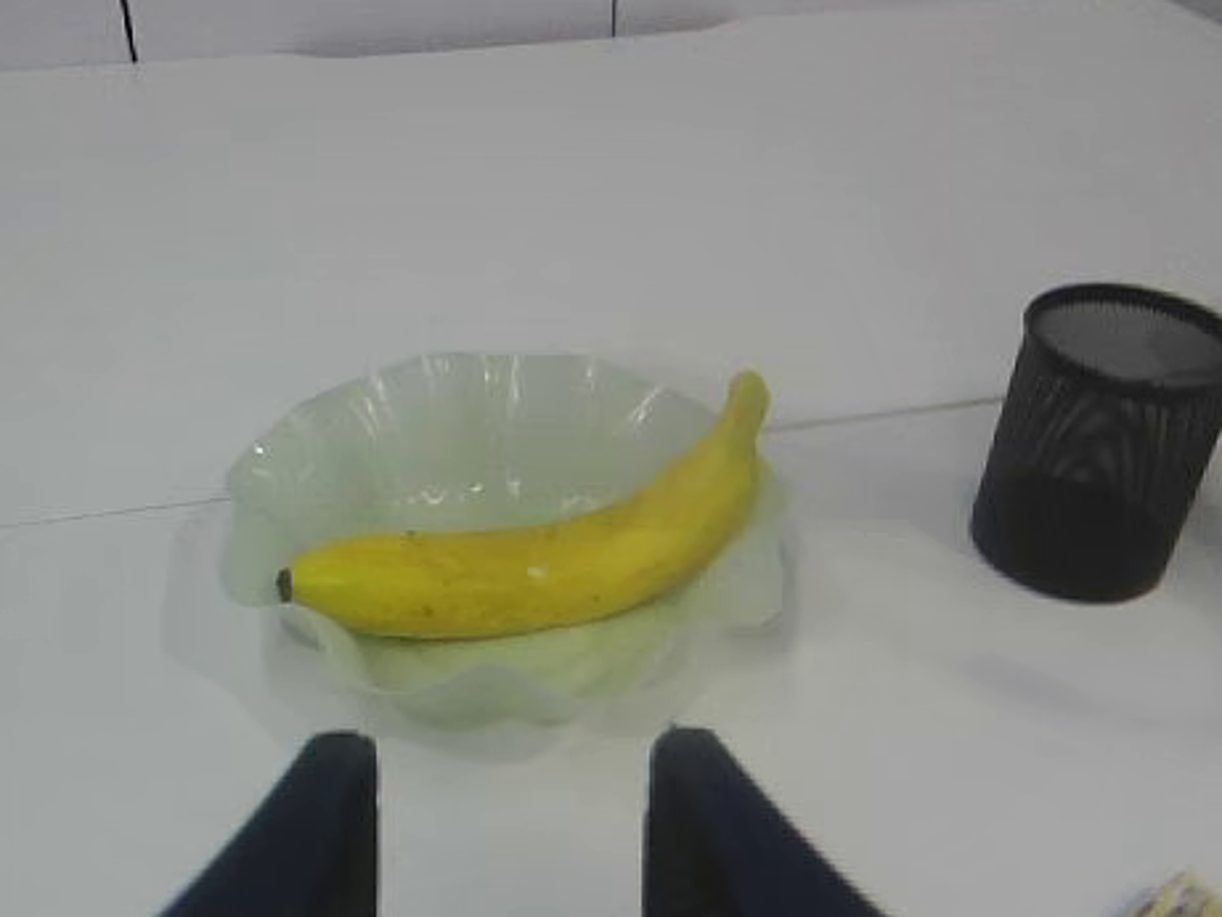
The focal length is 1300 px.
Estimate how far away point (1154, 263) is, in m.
0.77
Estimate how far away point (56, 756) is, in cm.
46.8
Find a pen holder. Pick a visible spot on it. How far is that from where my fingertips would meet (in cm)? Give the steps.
Where the fingertips would meet: pixel (511, 823), depth ≈ 12.0 cm
Pen holder: pixel (1101, 443), depth ≈ 49.6 cm
Ahead = object depth - fingertip depth = 49.6 - 12.0 = 37.6 cm
Right of the fingertips ≈ 23.0 cm
Down from the fingertips ≈ -4.6 cm
Distance = sqrt(ahead^2 + right^2 + down^2) = sqrt(37.6^2 + 23.0^2 + (-4.6)^2) = 44.3 cm
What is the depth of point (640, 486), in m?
0.55
